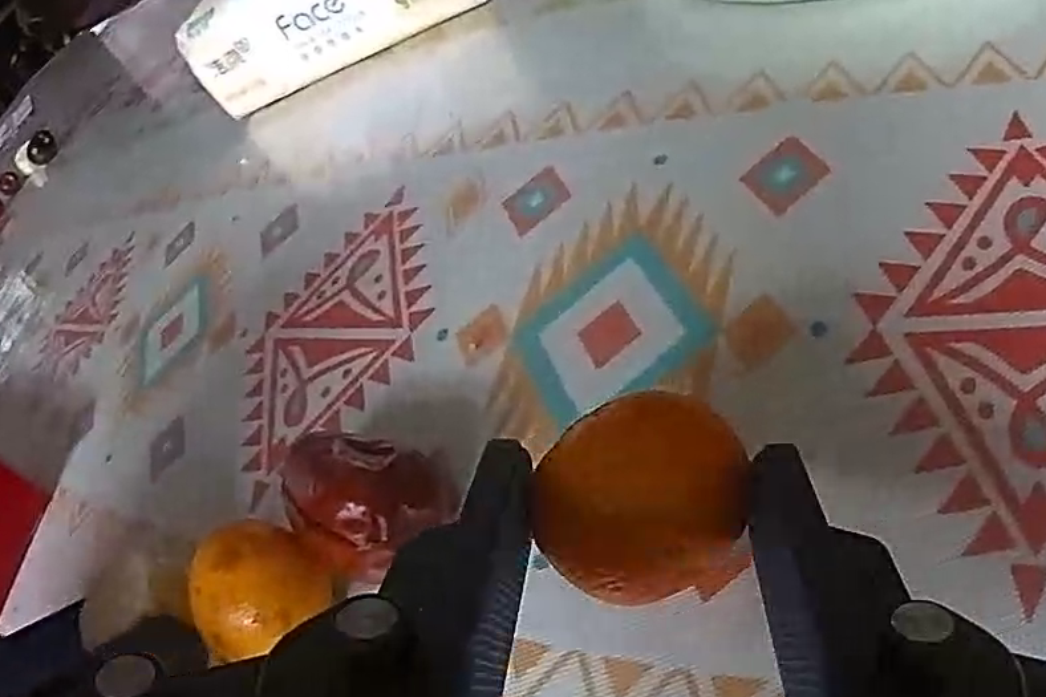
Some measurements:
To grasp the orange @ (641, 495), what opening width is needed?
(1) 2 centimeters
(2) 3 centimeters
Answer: 2
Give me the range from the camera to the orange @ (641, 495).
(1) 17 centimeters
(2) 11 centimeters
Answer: 2
